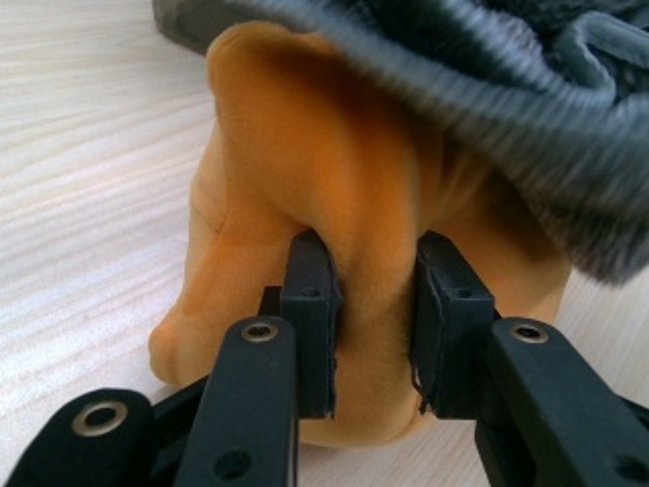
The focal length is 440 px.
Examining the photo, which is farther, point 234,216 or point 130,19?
point 130,19

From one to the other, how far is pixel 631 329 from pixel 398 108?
0.235m

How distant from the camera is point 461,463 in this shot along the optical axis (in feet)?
0.541

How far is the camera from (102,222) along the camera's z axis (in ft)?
0.607

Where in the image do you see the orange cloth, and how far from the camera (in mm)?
(347,203), 89 mm

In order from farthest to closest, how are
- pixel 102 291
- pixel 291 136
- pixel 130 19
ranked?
pixel 130 19, pixel 102 291, pixel 291 136

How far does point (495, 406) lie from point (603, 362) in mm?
197

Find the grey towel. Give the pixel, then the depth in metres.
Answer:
[528, 112], 0.077 metres

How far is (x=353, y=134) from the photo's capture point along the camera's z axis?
0.291 feet

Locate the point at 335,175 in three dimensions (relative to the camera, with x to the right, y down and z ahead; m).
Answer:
(0.002, -0.014, 0.088)

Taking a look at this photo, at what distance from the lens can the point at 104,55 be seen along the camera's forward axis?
25.9cm

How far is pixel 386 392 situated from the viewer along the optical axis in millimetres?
96

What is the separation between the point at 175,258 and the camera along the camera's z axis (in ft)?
0.606

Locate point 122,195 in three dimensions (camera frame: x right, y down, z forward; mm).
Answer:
(-90, -21, 197)

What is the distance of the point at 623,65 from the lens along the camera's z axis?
84 mm

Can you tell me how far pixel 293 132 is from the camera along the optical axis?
0.088m

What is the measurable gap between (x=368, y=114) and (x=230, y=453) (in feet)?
0.220

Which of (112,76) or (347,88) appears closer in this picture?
(347,88)

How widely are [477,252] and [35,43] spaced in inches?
10.51
